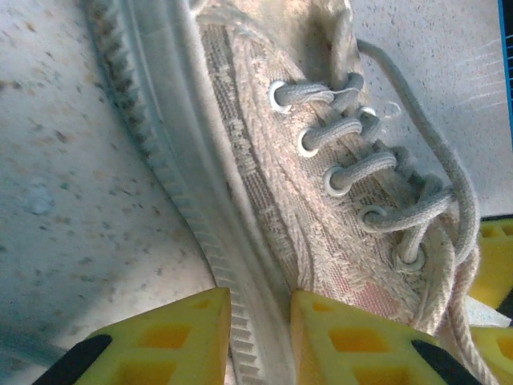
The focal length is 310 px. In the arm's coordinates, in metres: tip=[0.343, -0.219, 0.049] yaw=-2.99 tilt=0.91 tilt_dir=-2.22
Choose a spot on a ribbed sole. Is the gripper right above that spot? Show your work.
Ribbed sole: at (262, 361)
Where the gripper would land: (255, 305)
Gap right in the image ~ 0.011 m
Gap up in the image ~ -0.022 m
Image right, in the arm's axes = (cos(yaw), sin(yaw)) = (cos(-2.99), sin(-2.99)) = (-0.989, -0.151)
Image up, in the arm's axes = (-sin(yaw), cos(yaw)) = (0.151, -0.989)
Move = gap right * image right + gap up * image up = 0.011 * (-0.989, -0.151) + (-0.022) * (0.151, -0.989) = (-0.014, 0.020) m
Goal = tip + move = (0.343, -0.219) + (-0.014, 0.020) = (0.329, -0.199) m
Distance to move = sqrt((-0.014)**2 + 0.020**2) = 0.024 m
Lined up (within 0.02 m)? 0.024 >= 0.02, so no
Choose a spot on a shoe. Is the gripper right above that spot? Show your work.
Shoe: at (243, 100)
Where the gripper would land: (255, 305)
Gap right in the image ~ -0.017 m
Gap up in the image ~ 0.056 m
Image right, in the arm's axes = (cos(yaw), sin(yaw)) = (cos(-2.99), sin(-2.99)) = (-0.989, -0.151)
Image up, in the arm's axes = (-sin(yaw), cos(yaw)) = (0.151, -0.989)
Move = gap right * image right + gap up * image up = -0.017 * (-0.989, -0.151) + 0.056 * (0.151, -0.989) = (0.025, -0.053) m
Goal = tip + move = (0.343, -0.219) + (0.025, -0.053) = (0.368, -0.272) m
Distance to move = sqrt(0.025**2 + (-0.053)**2) = 0.059 m
Lined up (within 0.02 m)? 0.059 >= 0.02, so no
